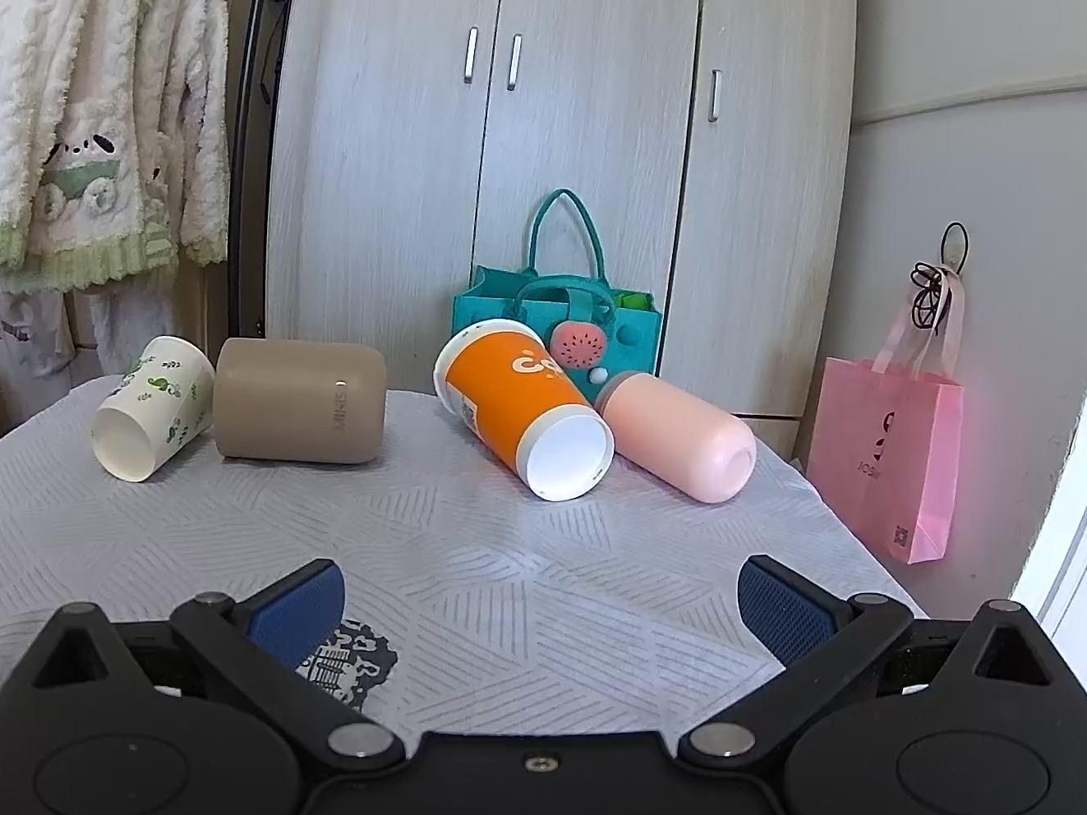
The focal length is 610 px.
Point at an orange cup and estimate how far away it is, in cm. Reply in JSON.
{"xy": [524, 407], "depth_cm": 36.6}
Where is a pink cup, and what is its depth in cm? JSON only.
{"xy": [678, 434], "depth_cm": 38.6}
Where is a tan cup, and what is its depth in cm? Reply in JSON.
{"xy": [300, 401], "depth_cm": 33.4}
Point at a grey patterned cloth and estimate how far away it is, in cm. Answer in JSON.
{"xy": [450, 535], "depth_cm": 31.3}
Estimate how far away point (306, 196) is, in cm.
90.7
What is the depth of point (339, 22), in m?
0.808
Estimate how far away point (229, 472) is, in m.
0.340
